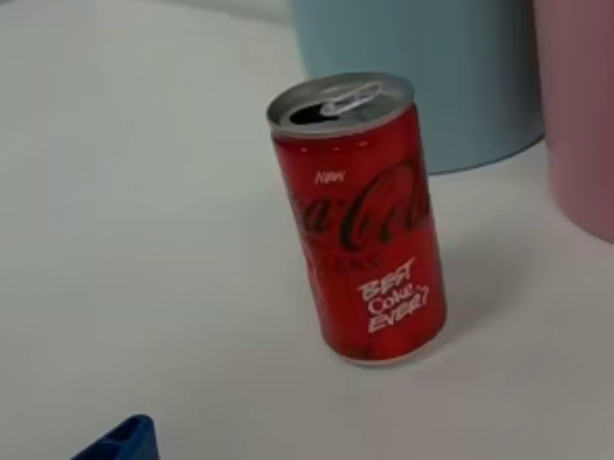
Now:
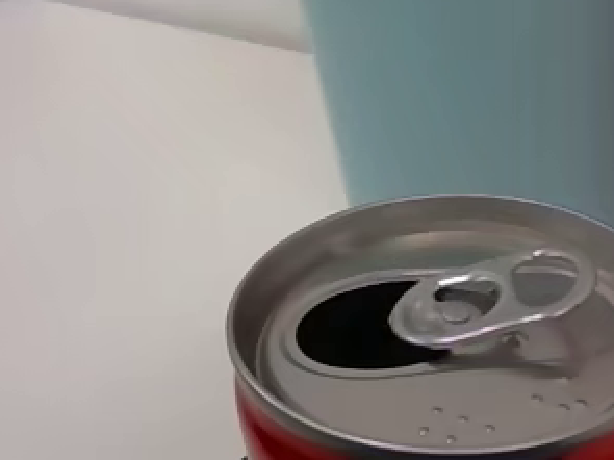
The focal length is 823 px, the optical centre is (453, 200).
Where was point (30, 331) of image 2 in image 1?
[90, 197]
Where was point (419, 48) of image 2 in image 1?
out of view
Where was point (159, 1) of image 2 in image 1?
out of view
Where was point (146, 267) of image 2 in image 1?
[171, 161]
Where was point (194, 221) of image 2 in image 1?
[206, 134]
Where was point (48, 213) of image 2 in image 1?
[99, 131]
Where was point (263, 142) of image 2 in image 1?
[259, 86]
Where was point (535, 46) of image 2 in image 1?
out of view
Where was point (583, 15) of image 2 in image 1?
out of view
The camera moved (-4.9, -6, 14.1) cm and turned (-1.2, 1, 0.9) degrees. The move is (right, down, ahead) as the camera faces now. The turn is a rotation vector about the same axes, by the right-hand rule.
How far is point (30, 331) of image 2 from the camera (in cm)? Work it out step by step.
In image 1: (90, 197)
Lens distortion: small
Corrected for the turn = (90, 197) rotated by (1.2, -1, -0.9) degrees = (72, 186)
Parallax in y = 186 - 331 = -145 px
Pixels from centre = 186 - 200 = -14 px
Depth = (focal length · move down - pixels from centre · move ahead) / parallax = (823 · (-6) - (-14) · 14.1) / (-145) = (-4938 - (-197.4)) / (-145) = -4740.6 / (-145) = 32.7 cm
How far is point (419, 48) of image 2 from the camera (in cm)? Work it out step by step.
In image 1: out of view, so can't triangulate
Depth ≈ 25.7 cm
